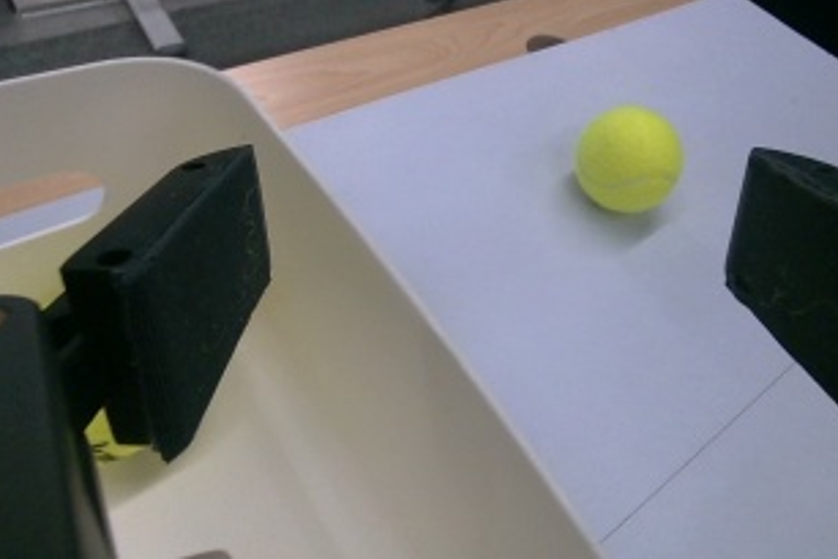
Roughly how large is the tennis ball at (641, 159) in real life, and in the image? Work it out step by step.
Physical span ≈ 6.3 cm
Opposite edges: (577, 159), (683, 159)
Span in the image = 683 − 577 = 106 px
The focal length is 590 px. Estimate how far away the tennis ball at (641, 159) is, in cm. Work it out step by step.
Depth = focal length × physical span / span in the image = 590 × 6.3 / 106 = 35.1 cm
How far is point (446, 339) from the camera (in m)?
0.143
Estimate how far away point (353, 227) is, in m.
0.159
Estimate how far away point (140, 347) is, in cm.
6.9
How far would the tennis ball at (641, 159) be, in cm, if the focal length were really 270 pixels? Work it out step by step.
Depth = focal length × physical span / span in the image = 270 × 6.3 / 106 = 16.0 cm
